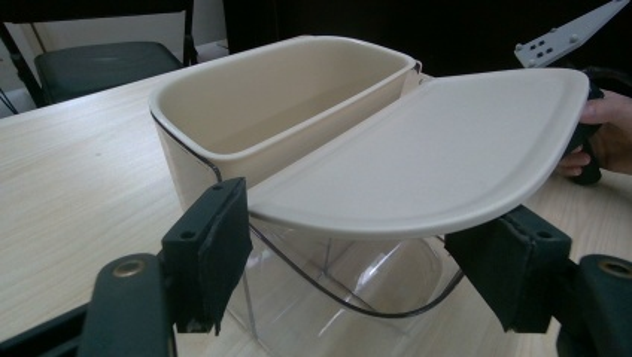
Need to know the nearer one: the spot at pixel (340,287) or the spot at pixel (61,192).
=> The spot at pixel (340,287), I think.
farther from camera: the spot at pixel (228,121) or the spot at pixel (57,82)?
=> It's the spot at pixel (57,82).
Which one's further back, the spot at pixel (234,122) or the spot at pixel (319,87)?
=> That would be the spot at pixel (319,87).
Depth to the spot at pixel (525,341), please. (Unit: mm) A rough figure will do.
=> Around 212 mm.
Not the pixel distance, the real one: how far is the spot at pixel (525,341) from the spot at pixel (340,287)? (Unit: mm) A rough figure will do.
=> 126 mm or so.
